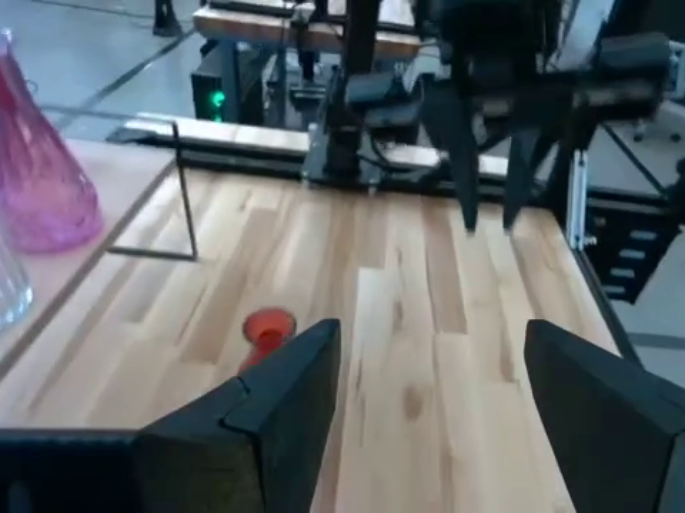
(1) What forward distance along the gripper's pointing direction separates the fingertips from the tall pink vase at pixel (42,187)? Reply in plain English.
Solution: In the pointing direction, the distance still to close between the jaws and the tall pink vase at pixel (42,187) is 0.220 m.
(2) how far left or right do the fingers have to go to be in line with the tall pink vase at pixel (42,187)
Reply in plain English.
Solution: The left-right offset of the tall pink vase at pixel (42,187) with respect to the end effector is 0.260 m to the left.
